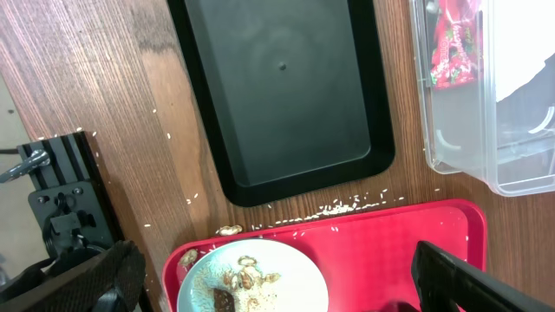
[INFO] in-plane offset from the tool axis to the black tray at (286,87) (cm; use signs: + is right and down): (+1, +0)
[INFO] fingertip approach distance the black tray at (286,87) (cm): 25
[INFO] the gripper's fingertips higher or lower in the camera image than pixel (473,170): lower
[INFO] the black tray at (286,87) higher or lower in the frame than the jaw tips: higher
